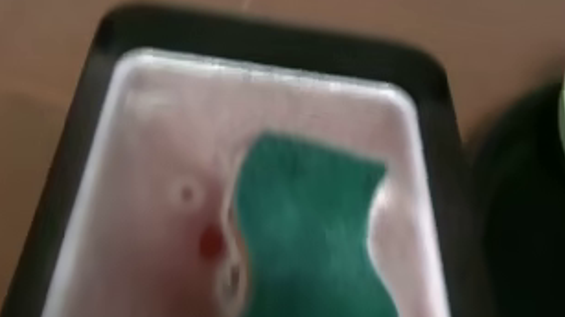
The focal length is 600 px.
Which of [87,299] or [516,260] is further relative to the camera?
[516,260]

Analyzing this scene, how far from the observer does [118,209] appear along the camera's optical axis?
27.1 cm

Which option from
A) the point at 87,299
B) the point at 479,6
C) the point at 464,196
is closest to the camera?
the point at 87,299

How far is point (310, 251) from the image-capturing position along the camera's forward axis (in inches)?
10.61

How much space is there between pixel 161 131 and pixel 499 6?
287mm

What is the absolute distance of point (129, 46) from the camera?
1.065ft

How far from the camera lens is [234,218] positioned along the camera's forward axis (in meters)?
0.274

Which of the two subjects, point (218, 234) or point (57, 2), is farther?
point (57, 2)

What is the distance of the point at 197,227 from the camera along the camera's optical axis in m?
0.273

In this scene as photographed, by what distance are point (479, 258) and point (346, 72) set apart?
12.5 centimetres

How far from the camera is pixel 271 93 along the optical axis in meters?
0.332

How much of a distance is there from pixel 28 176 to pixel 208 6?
16.4cm

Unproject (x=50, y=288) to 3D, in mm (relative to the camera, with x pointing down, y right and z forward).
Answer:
(53, -95, 242)

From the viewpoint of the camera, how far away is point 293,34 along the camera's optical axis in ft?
1.075

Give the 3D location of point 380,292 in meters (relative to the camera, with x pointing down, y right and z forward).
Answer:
(0.059, 0.043, 0.266)

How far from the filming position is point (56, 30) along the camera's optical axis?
345 millimetres

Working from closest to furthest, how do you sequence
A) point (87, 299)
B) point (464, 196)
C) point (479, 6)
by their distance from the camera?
1. point (87, 299)
2. point (464, 196)
3. point (479, 6)

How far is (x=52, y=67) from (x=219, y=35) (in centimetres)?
9.4

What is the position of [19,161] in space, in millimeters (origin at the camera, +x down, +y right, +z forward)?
(1, -127, 286)

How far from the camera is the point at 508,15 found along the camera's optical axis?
44.3cm

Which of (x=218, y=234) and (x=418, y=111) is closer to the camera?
(x=218, y=234)

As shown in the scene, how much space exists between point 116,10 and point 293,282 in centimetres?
17.1

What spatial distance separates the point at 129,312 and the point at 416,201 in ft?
0.495
